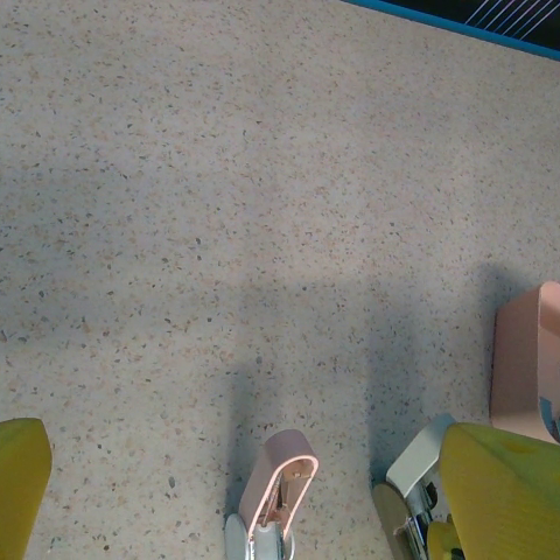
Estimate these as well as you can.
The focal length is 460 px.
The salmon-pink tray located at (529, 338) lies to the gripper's right.
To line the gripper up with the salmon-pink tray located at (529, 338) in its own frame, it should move 8.2 inches right and 4.5 inches down.
